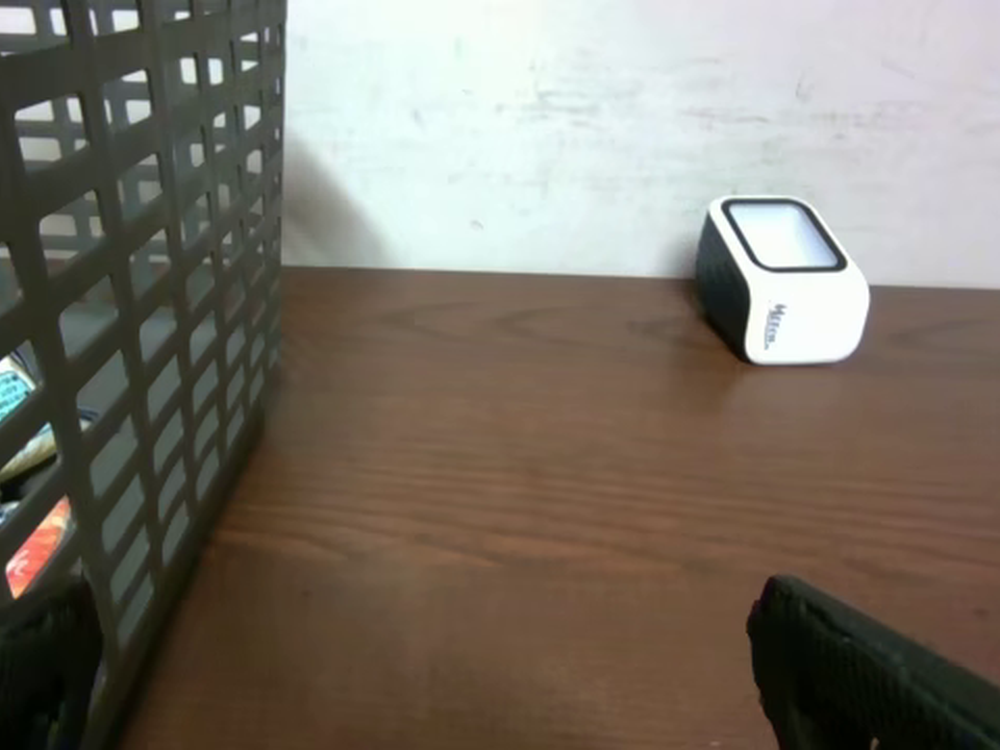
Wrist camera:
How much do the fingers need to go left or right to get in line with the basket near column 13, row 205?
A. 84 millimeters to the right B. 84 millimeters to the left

B

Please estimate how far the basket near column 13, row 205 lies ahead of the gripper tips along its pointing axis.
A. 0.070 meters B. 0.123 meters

A

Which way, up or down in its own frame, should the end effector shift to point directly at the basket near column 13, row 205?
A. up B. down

A

